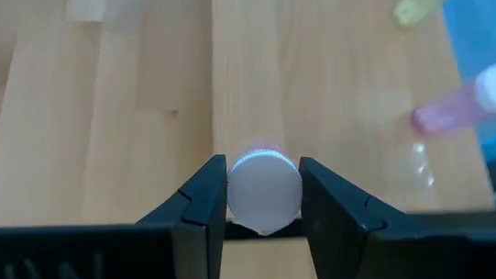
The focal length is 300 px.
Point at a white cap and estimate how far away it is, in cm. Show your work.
Location: (265, 183)
Edge pixels: (264, 150), (264, 234)
Span in the image = 234 - 150 = 84 px
Physical span: about 3.0 cm
Distance from the camera = focal length * physical span / span in the image = 300 * 3.0 / 84 = 10.7 cm
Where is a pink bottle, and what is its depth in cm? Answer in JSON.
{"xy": [490, 96], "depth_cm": 15.8}
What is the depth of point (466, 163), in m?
0.21
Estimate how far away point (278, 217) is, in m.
0.10
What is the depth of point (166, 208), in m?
0.07
